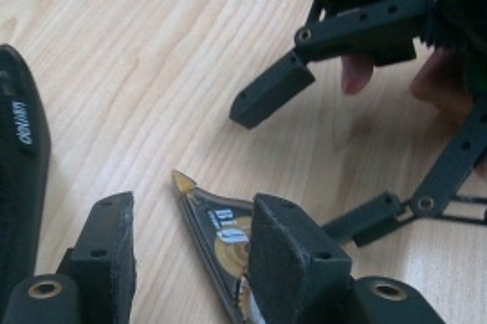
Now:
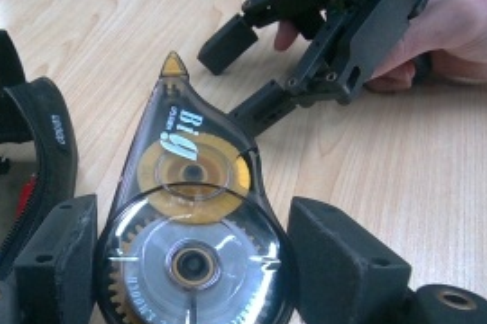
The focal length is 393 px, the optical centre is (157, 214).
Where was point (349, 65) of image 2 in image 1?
moved
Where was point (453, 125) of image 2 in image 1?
hidden
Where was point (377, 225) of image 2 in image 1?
hidden
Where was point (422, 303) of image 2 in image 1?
on the gripper
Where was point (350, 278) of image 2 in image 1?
on the gripper
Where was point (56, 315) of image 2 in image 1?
on the gripper
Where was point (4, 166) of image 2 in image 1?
out of view
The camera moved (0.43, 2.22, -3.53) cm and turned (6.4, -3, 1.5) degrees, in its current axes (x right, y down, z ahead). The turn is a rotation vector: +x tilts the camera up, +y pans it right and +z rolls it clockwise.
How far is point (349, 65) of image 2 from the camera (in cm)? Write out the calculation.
Same point in image 1: it moved, so can't triangulate
Estimated depth: about 19.5 cm
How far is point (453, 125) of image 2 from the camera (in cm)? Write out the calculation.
Same point in image 1: hidden, so can't triangulate
Estimated depth: about 25.3 cm
